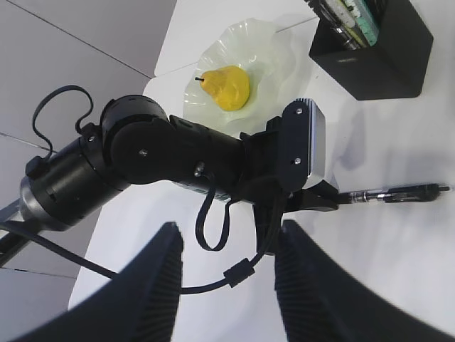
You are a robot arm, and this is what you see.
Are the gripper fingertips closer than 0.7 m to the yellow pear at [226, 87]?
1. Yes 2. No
1. Yes
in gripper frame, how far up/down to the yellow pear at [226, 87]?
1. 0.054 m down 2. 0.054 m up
1. 0.054 m down
